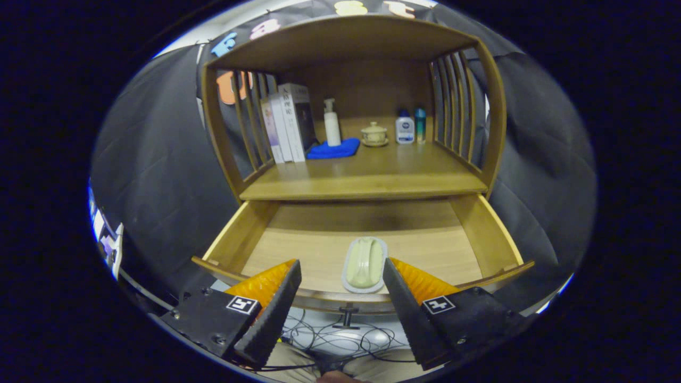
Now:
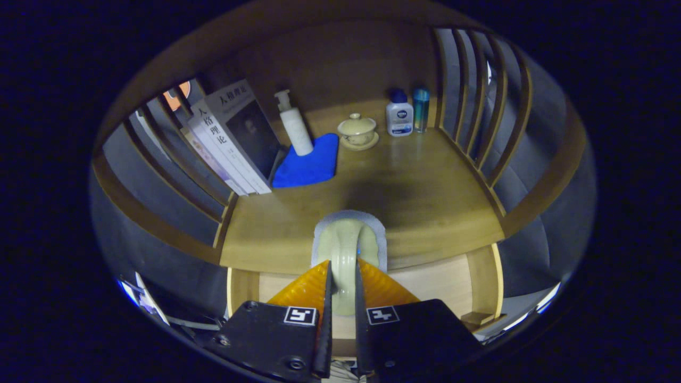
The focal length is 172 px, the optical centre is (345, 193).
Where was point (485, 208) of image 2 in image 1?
[465, 172]
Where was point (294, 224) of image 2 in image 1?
[318, 177]
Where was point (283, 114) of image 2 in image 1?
[326, 114]
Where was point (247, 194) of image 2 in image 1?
[284, 161]
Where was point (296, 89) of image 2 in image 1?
[337, 102]
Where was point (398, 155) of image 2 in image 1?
[402, 154]
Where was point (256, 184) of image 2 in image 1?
[296, 151]
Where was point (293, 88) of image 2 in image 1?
[336, 100]
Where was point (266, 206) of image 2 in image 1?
[296, 169]
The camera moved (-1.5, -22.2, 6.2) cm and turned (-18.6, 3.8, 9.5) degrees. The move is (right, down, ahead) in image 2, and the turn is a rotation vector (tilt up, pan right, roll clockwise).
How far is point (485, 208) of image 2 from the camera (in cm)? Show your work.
In image 1: (465, 172)
Lens distortion: too large to triangulate
Estimated depth ≈ 22.2 cm
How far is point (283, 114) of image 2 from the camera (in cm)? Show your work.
In image 1: (326, 114)
Lens distortion: too large to triangulate
Estimated depth ≈ 30.8 cm
